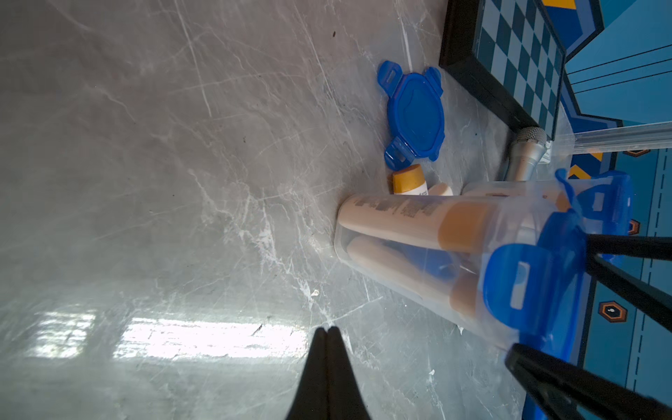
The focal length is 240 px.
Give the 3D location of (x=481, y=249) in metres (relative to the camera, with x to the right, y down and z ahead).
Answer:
(0.071, 0.019, 0.109)

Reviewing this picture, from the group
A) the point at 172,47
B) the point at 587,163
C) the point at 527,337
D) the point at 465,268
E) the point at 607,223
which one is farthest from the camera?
the point at 587,163

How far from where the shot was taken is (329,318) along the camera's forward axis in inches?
8.88

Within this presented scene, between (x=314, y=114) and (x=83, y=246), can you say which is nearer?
(x=83, y=246)

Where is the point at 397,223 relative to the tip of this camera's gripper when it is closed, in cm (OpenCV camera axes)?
(4.6, -4.0, 6.3)

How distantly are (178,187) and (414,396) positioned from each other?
36.6cm

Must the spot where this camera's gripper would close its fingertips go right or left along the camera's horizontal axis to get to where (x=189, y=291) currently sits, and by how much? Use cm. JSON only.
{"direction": "left", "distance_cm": 9.4}

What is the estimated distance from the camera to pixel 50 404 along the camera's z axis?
0.13m

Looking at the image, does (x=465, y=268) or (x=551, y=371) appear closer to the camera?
(x=551, y=371)

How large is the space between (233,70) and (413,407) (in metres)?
0.41

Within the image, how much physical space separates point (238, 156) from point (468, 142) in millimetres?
323

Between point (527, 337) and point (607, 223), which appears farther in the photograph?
point (607, 223)

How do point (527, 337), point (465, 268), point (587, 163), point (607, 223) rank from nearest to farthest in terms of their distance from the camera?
point (527, 337), point (465, 268), point (607, 223), point (587, 163)

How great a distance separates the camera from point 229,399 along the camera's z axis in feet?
0.59

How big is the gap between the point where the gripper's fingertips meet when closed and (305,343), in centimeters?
13.6

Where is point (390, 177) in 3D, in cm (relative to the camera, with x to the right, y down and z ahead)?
(6.8, -3.0, 25.8)

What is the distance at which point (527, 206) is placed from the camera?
10.7 centimetres

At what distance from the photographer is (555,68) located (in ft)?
1.36

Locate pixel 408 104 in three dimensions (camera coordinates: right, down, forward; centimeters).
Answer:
(8.6, -10.2, 25.0)

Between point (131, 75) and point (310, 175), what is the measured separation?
12.7 cm

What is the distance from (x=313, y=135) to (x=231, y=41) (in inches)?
3.27

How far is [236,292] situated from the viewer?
176 millimetres

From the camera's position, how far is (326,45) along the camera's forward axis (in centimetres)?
20.1

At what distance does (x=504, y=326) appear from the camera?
3.83 inches

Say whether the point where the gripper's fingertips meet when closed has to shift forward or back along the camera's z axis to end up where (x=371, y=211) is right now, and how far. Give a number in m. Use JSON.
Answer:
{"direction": "forward", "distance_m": 0.088}

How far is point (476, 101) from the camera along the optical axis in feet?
1.13

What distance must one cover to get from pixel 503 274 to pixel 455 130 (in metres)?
0.28
